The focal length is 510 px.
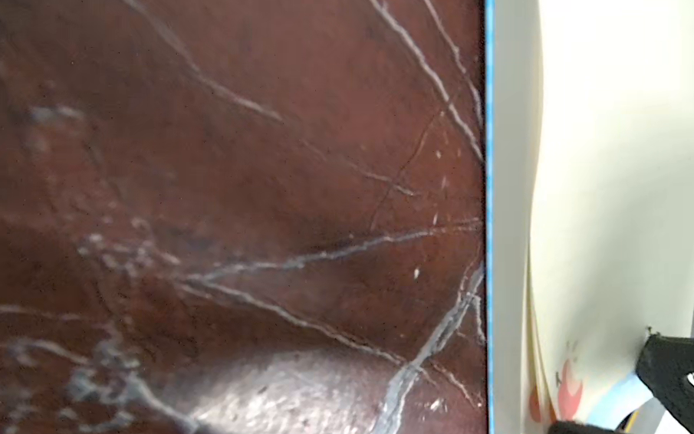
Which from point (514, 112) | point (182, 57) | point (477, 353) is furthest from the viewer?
point (477, 353)

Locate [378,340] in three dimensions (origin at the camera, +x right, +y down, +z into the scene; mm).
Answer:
(8, 27, 117)

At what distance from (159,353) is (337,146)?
0.05 meters

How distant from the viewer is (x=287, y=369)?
10.7 cm

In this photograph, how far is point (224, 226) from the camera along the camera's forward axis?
0.316 feet

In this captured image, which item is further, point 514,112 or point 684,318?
point 684,318

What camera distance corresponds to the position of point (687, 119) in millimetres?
135

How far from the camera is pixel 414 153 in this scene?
0.11m

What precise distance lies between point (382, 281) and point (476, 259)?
0.091 ft

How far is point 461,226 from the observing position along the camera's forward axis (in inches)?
4.81

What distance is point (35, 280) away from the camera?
0.09 m

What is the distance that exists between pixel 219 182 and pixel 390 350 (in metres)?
0.05

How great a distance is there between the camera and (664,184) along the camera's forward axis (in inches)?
5.35

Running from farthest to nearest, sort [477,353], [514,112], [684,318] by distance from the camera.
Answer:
[684,318] → [477,353] → [514,112]

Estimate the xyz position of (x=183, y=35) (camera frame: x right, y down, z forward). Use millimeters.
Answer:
(-23, -25, 89)

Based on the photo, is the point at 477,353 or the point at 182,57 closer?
the point at 182,57

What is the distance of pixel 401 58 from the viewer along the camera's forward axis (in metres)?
0.11

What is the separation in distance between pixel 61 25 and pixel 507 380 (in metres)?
0.11

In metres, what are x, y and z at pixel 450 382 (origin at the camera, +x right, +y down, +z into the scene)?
(0.028, 0.041, 0.130)

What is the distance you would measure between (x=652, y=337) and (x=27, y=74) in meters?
0.16

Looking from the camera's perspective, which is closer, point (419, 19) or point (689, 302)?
point (419, 19)

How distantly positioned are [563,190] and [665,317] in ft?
0.26

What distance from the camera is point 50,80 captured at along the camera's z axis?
83mm
